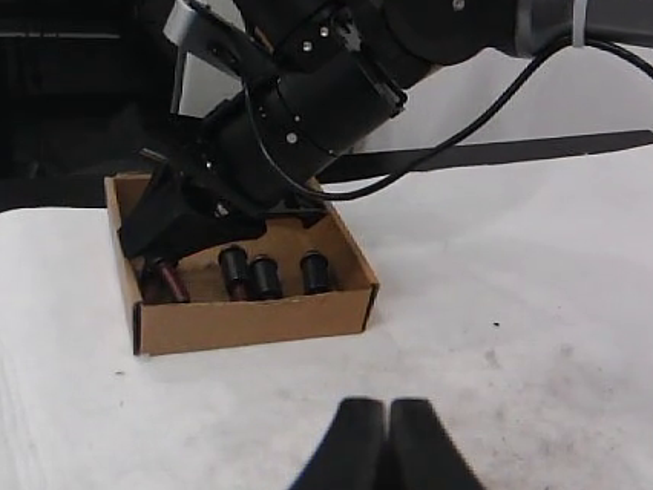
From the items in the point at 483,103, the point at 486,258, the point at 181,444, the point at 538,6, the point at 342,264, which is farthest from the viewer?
the point at 483,103

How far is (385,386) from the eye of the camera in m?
0.467

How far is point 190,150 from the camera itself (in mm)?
421

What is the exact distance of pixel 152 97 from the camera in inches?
82.18

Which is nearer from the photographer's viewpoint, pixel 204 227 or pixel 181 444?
pixel 181 444

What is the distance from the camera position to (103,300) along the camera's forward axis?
1.639 ft

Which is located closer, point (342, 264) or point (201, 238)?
point (201, 238)

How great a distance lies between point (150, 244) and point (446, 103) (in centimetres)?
94.2

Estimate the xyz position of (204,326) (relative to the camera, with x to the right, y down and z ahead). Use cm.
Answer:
(-7.3, 5.0, 46.5)

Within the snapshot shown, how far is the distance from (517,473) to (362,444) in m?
0.355

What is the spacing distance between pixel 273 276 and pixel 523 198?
0.311m

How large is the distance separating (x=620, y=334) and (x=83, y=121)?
168.2 cm

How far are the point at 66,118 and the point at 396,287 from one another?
63.35 inches

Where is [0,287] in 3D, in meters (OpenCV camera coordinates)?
(-0.205, 0.027, 0.497)

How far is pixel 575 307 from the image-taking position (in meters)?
0.573

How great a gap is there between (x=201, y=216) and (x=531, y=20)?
0.216 metres

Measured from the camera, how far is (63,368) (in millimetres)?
443

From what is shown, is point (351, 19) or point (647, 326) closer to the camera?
point (351, 19)

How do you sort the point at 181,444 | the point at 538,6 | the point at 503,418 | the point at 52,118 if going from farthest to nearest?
the point at 52,118
the point at 503,418
the point at 181,444
the point at 538,6

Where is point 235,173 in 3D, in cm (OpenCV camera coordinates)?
(-5.2, -4.1, 43.5)

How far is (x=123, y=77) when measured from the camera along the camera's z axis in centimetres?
217.4

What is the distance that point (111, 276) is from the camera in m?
0.522

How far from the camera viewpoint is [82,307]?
491 millimetres
